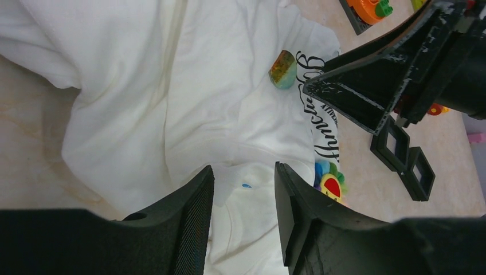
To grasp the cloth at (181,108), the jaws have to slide left.
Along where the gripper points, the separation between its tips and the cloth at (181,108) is 66 mm.
